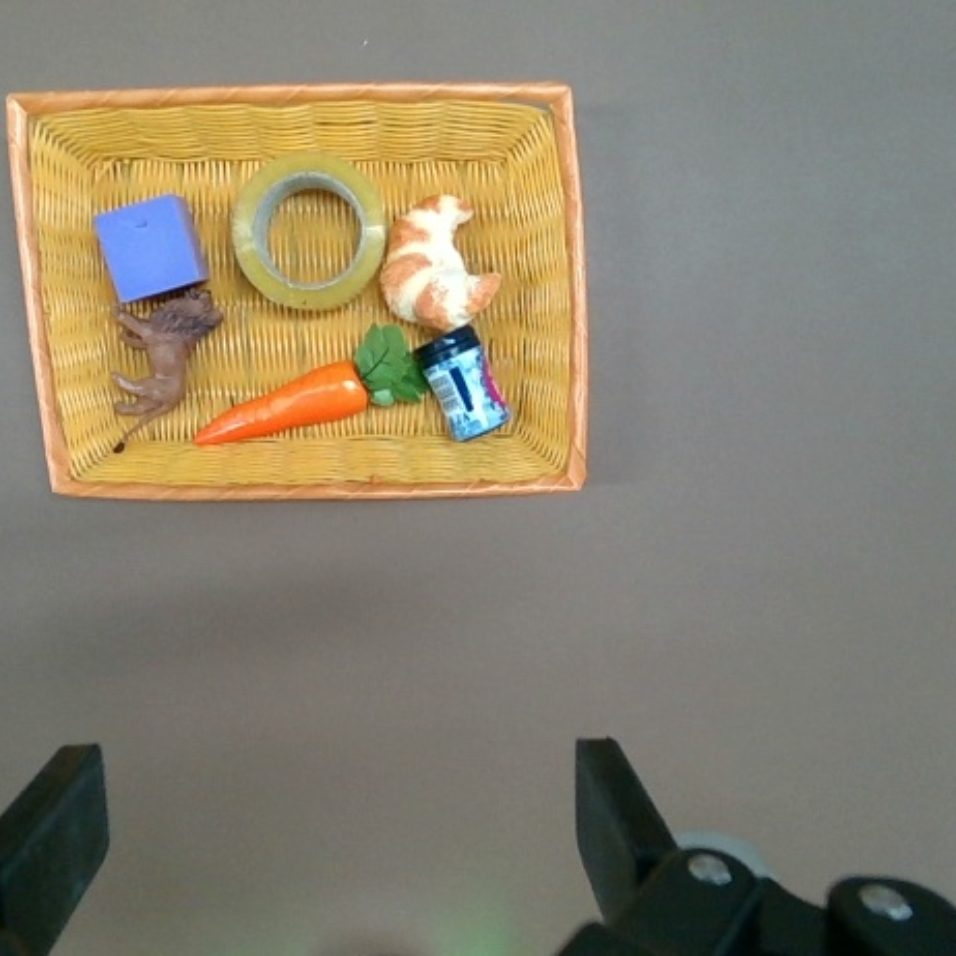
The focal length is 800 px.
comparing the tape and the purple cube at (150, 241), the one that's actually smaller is the purple cube.
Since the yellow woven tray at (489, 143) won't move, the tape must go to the right in the image to meet it.
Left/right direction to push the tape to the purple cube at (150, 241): left.
